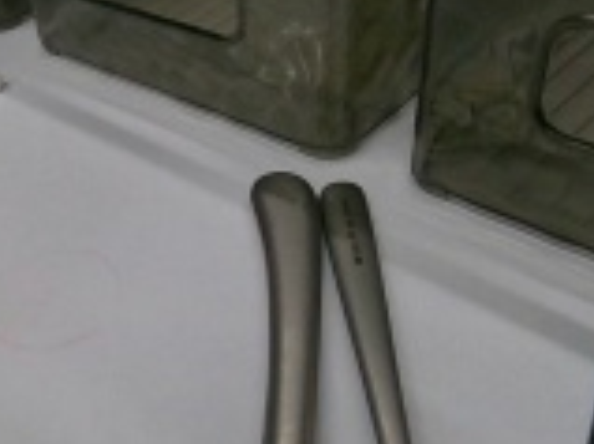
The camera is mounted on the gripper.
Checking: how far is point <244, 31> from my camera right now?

25.0 centimetres

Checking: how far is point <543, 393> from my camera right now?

19.2 centimetres

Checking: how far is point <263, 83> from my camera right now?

25.9 centimetres

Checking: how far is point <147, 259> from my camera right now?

22.9 centimetres

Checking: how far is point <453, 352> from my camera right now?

20.2 centimetres

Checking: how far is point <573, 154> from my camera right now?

21.4 centimetres

